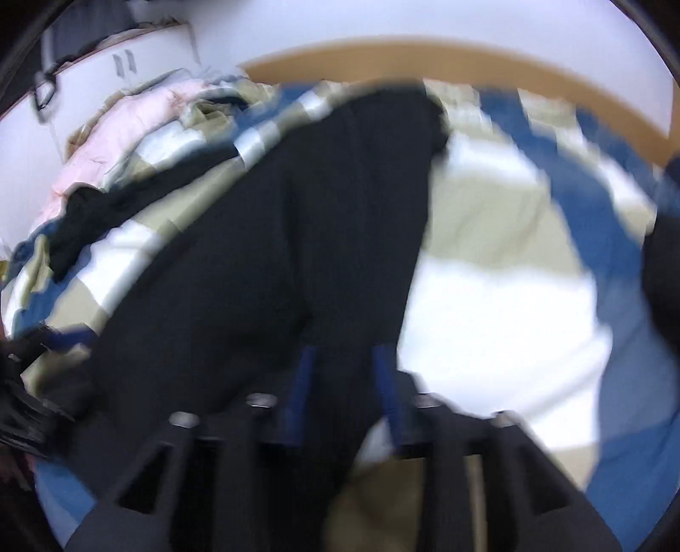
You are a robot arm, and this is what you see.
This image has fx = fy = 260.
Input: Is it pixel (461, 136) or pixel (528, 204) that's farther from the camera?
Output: pixel (461, 136)
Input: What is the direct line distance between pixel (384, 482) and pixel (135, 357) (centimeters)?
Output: 18.3
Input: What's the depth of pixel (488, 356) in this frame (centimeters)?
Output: 12.8
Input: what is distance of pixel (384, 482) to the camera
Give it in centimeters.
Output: 9.7
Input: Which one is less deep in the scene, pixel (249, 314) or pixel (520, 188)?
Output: pixel (249, 314)
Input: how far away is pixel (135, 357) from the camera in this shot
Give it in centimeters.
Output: 14.3
